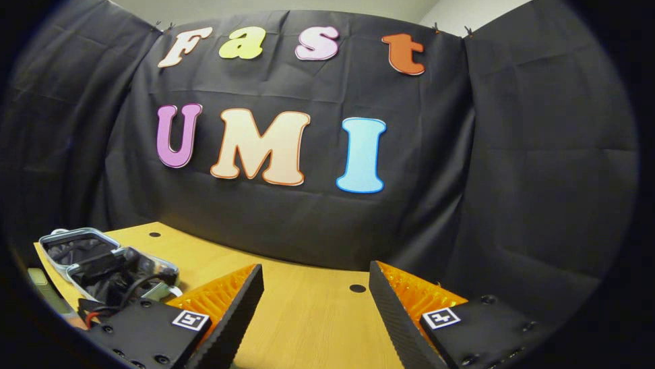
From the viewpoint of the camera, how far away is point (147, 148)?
768 millimetres

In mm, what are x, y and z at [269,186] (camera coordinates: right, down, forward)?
(-213, 10, 783)

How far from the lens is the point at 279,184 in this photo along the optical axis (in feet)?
2.566

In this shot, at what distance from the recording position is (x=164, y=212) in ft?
2.693

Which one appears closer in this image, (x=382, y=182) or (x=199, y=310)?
(x=199, y=310)

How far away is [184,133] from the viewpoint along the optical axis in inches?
29.63

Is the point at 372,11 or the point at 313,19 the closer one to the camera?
the point at 313,19

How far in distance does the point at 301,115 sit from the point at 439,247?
0.852 meters

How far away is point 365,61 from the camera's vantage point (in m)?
0.782

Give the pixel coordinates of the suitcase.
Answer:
(63, 240)

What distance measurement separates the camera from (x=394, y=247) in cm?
83.4

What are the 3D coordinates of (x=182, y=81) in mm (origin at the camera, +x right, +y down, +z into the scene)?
(-704, -558, 765)

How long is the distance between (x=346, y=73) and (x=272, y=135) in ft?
1.388

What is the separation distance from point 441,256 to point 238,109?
1.121m

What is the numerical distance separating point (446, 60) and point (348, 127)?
0.638m

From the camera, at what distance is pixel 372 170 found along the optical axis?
781 mm

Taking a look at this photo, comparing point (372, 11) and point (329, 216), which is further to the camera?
point (372, 11)

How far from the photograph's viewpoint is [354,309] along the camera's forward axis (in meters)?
0.560
